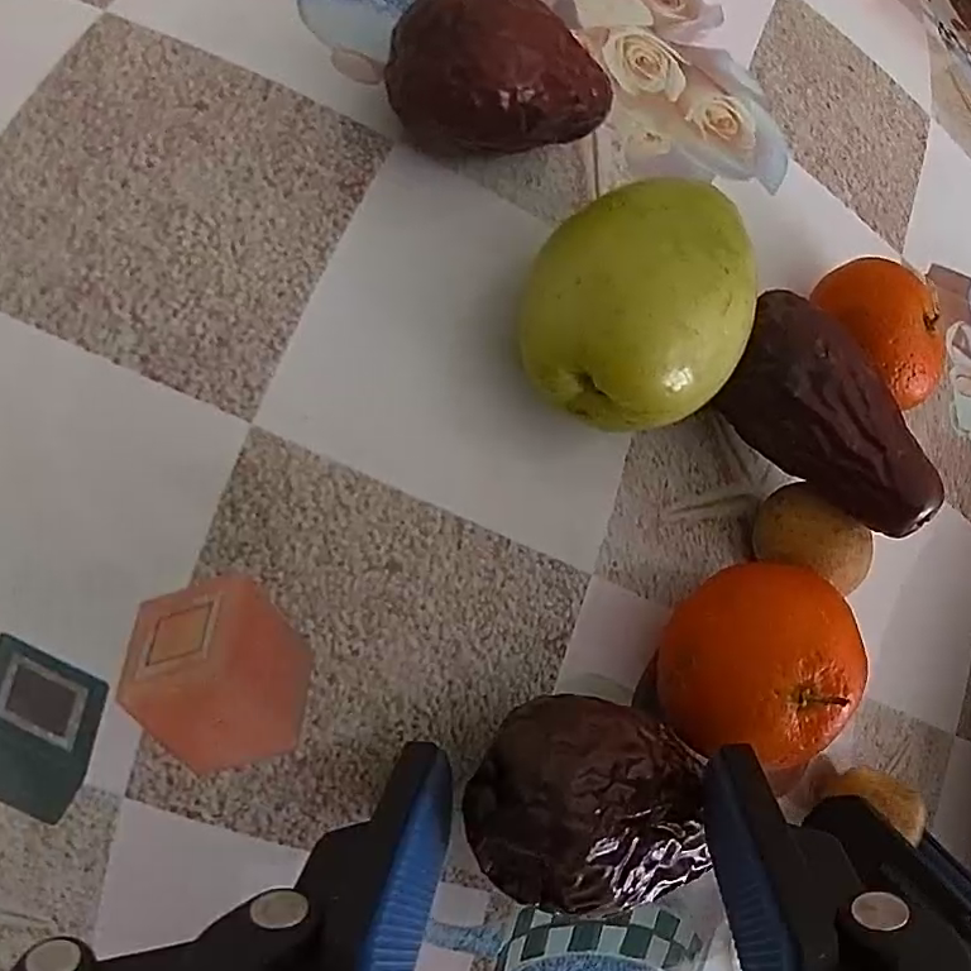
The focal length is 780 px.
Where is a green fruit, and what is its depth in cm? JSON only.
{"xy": [636, 305], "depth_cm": 11.1}
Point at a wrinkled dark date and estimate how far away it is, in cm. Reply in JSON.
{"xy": [806, 396], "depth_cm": 13.4}
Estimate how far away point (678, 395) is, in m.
0.12
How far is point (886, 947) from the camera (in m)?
0.07
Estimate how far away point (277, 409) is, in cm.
11.5
